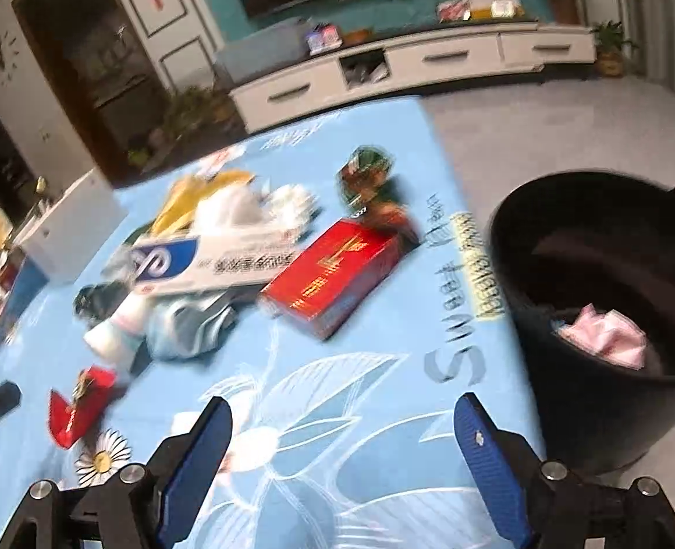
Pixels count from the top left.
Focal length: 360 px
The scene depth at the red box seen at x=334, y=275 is 23.6 cm.
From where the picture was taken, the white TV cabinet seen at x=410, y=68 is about 159.0 cm away.
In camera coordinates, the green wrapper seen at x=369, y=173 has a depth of 27.8 cm.
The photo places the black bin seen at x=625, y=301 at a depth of 28.6 cm.
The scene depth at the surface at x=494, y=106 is 142.2 cm.
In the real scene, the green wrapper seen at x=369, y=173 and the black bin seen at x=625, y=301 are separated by 29.4 cm, point to point.
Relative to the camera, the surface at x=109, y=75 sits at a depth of 314.2 cm.
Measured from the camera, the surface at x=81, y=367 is 30.9 cm away.
